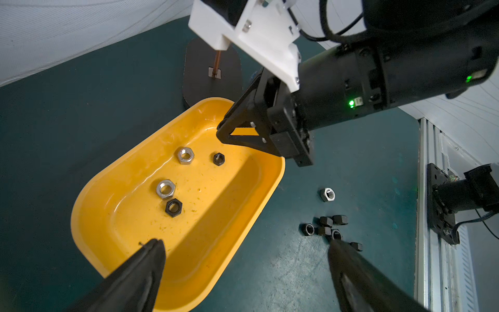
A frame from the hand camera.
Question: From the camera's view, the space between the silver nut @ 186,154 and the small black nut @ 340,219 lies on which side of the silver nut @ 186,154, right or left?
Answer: Right

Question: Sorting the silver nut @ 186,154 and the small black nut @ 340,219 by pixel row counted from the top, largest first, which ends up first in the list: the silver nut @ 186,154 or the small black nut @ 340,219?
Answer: The small black nut

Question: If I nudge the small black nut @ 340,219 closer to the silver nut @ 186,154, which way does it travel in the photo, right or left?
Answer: Left

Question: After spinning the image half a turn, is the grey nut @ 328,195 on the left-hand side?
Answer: Yes

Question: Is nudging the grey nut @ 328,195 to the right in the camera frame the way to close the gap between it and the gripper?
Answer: No

